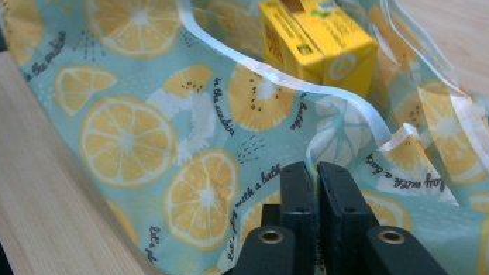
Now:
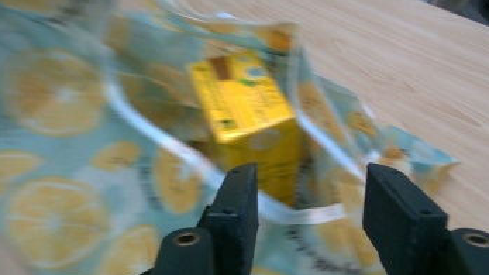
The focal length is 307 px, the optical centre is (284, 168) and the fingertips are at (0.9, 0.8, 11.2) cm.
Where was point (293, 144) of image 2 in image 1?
[365, 74]
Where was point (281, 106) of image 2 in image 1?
[356, 33]
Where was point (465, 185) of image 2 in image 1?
out of view
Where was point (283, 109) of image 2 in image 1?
[359, 35]
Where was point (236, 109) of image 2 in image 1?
[310, 36]
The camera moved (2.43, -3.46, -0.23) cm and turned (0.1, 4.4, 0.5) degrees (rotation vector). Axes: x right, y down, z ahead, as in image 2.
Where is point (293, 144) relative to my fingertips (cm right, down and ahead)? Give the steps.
Same point in image 1: (365, 74)
Lens distortion: small
With the camera's turn undone = (365, 74) rotated by (-0.1, -4.4, -0.5) degrees = (339, 76)
Disparity in y = 76 - 144 = -68 px
Pixels from centre = 76 - 168 = -92 px
Depth = (focal length * move down - pixels from centre * move ahead) / disparity = (307 * (-3.46) - (-92) * (-0.23)) / (-68) = (-1062.22 - 21.16) / (-68) = -1083.38 / (-68) = 15.9 cm
Right of the camera = (x - centre x) * depth / focal length = (293 - 284) * 15.9 / 307 = 0.5 cm
Down from the camera = (y - centre y) * depth / focal length = (144 - 168) * 15.9 / 307 = -1.2 cm
From the fingertips = (right, down, depth) - fingertips = (0.5, -1.2, 15.9) - (0.9, 0.8, 11.2) = (-0.4, -2.0, 4.7) cm
Would closing now pinch that exact spot? no
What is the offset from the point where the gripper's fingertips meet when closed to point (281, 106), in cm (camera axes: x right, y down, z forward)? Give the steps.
Same point in image 1: (356, 33)
Lens distortion: small
With the camera's turn undone = (356, 33) rotated by (-0.1, -4.4, -0.5) degrees = (330, 35)
Disparity in y = 35 - 106 = -71 px
Pixels from centre = 35 - 168 = -133 px
Depth = (focal length * move down - pixels from centre * move ahead) / disparity = (307 * (-3.46) - (-133) * (-0.23)) / (-71) = (-1062.22 - 30.59) / (-71) = -1092.81 / (-71) = 15.4 cm
Right of the camera = (x - centre x) * depth / focal length = (281 - 284) * 15.4 / 307 = -0.2 cm
Down from the camera = (y - centre y) * depth / focal length = (106 - 168) * 15.4 / 307 = -3.1 cm
From the fingertips = (right, down, depth) - fingertips = (-0.2, -3.1, 15.4) - (0.9, 0.8, 11.2) = (-1.1, -3.9, 4.2) cm
Would closing now pinch that exact spot? no
